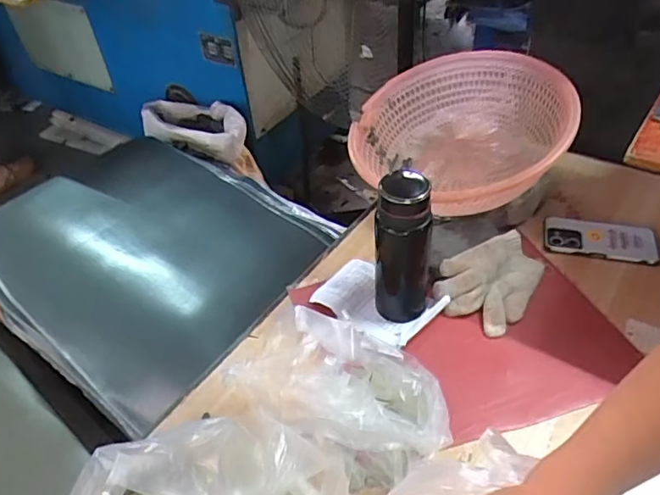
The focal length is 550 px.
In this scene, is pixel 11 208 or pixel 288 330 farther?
pixel 11 208

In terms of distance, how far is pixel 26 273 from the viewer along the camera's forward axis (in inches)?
52.52

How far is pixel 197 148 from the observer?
5.974 feet

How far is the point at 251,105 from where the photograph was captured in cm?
221.0

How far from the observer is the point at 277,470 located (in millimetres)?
485

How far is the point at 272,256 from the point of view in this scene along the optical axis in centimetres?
123.8

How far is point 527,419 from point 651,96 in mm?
651

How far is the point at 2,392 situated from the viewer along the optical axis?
1230 millimetres

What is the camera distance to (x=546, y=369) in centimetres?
72.4

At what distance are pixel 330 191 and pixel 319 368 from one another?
1.769 m

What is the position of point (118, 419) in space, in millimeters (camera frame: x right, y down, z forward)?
(-436, 355, 1130)

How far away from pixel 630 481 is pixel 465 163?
63.5 cm

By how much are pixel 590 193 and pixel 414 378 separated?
597 millimetres

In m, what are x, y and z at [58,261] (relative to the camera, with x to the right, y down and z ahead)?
(-0.666, 0.034, 1.350)

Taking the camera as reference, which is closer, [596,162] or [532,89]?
[532,89]

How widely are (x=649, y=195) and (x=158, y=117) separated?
1.610 m

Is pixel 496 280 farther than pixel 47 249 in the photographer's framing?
No

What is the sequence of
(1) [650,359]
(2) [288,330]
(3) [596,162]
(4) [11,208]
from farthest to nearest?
(4) [11,208] → (3) [596,162] → (2) [288,330] → (1) [650,359]

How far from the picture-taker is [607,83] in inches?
39.34

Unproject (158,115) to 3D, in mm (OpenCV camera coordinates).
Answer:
(-623, -480, 1999)

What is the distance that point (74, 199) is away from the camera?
4.706 ft

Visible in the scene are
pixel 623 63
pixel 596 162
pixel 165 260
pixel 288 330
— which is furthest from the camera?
pixel 165 260

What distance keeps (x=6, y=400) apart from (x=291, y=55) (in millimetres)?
1274
